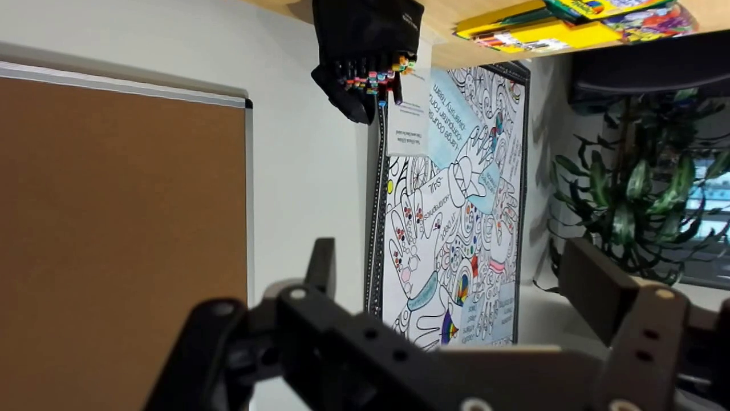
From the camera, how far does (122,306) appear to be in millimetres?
700

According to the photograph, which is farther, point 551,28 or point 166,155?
point 551,28

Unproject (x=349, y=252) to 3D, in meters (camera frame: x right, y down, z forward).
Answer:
(-0.053, 0.128, 1.165)

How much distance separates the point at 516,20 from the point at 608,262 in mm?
839

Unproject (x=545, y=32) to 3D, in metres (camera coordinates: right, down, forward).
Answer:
(0.375, -0.368, 0.886)

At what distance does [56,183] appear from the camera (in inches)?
24.16

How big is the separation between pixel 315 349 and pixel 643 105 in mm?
2755

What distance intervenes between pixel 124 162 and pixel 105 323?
0.863ft

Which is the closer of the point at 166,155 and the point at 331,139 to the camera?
the point at 166,155

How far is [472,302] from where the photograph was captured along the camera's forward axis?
1.844m

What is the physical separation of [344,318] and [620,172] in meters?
2.705

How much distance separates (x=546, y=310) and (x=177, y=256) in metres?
2.338

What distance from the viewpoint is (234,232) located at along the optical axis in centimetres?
85.5

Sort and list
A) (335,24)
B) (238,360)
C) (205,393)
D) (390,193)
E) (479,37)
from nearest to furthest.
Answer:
1. (205,393)
2. (238,360)
3. (335,24)
4. (479,37)
5. (390,193)

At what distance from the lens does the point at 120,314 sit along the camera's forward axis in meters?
0.698

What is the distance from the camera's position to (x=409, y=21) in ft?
2.416

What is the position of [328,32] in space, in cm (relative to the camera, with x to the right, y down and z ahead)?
(-7.1, -31.2, 74.8)

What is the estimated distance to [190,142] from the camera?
30.31 inches

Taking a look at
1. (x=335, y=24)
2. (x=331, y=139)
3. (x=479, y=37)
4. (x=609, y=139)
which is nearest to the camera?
(x=335, y=24)

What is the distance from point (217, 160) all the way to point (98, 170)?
206 mm

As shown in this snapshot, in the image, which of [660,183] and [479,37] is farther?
[660,183]

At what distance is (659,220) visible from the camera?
84.01 inches

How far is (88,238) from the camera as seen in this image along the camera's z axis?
25.67 inches
